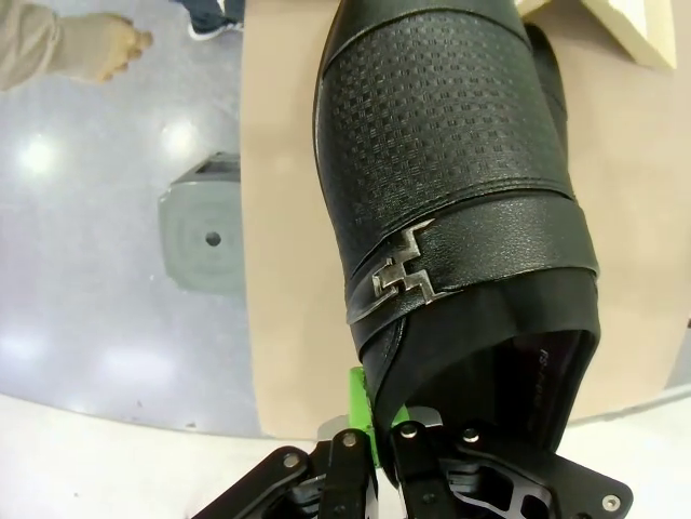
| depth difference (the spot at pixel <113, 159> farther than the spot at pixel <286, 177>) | 76.6 cm. |
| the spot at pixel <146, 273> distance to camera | 123.5 cm. |
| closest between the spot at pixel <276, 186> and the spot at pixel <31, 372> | The spot at pixel <276, 186>. |
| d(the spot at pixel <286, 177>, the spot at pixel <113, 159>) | 111.4 cm. |
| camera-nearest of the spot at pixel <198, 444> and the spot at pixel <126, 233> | The spot at pixel <126, 233>. |
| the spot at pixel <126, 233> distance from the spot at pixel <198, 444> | 90.6 cm. |
